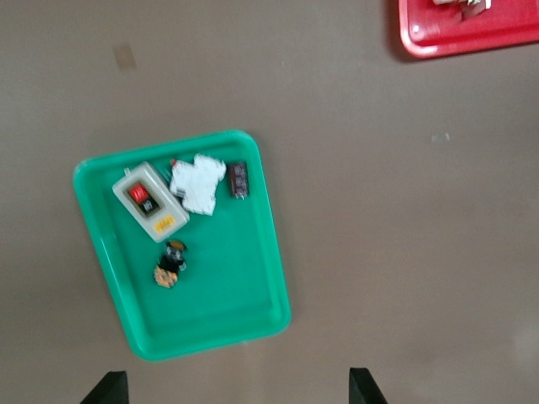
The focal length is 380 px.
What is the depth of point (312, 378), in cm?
68.9
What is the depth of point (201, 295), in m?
0.61
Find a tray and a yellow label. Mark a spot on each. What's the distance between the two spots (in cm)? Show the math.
Tray: pixel (228, 299), depth ~ 61.9 cm
Yellow label: pixel (168, 221), depth ~ 52.1 cm
Gap in the image plane ~ 14.6 cm
Depth gap = 61.9 - 52.1 = 9.8 cm
Straight-line distance = sqrt(gap in the image plane**2 + depth gap**2) = sqrt(14.6**2 + 9.8**2) = 17.6 cm
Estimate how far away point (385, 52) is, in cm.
53.2
